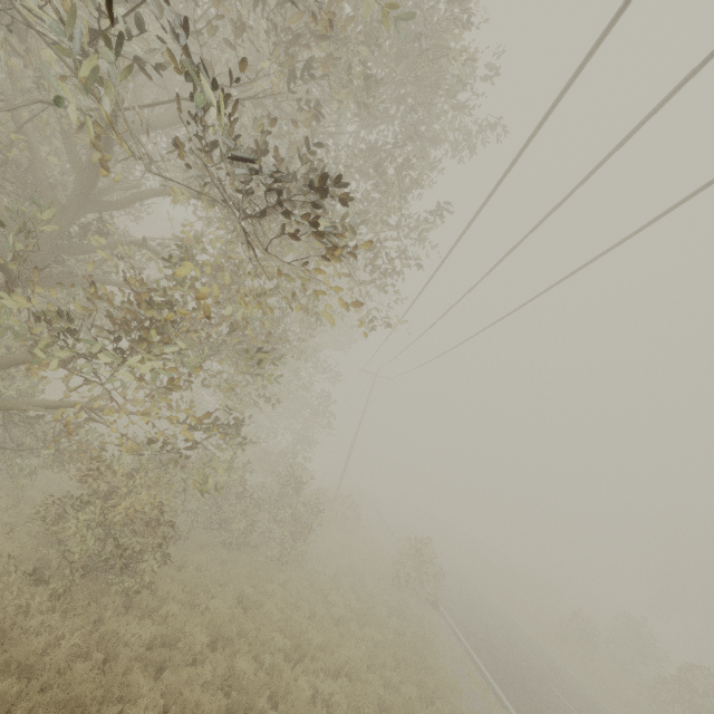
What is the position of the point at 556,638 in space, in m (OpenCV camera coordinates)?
(13.02, 18.42, 23.34)

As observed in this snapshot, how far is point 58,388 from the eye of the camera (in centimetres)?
2583

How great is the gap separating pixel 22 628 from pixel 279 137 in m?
10.2

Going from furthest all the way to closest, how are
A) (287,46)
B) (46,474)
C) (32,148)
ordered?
(46,474)
(32,148)
(287,46)

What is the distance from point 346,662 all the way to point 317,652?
122 centimetres

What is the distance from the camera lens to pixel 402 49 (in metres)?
7.11

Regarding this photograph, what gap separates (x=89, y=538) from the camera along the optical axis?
734 cm

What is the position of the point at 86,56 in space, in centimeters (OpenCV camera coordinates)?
(-265, -294, 350)

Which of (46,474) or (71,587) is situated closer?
(71,587)

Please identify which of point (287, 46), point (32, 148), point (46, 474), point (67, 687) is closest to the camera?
point (287, 46)

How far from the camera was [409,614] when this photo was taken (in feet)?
46.0

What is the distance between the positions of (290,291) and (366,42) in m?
4.44

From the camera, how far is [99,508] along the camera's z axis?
737cm

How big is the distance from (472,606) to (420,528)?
1184 inches

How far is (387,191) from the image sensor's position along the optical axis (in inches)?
290

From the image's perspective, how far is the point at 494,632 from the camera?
18.3m

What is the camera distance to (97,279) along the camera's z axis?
741 centimetres

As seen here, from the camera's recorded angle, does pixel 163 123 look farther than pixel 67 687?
Yes

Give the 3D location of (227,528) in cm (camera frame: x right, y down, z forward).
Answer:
(-496, 654, 1362)

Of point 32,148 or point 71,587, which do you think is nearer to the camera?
point 32,148

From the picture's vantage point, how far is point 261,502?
14.3m
